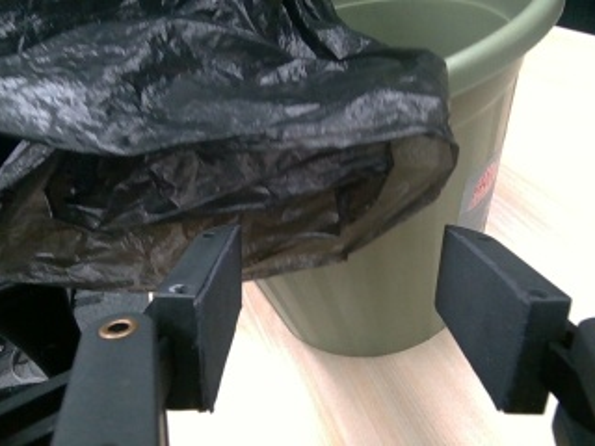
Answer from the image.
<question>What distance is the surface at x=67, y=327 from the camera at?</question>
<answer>about 543mm</answer>
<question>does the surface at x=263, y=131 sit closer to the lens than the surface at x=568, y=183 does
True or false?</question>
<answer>true</answer>
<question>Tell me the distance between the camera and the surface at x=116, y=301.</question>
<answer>about 1377mm</answer>
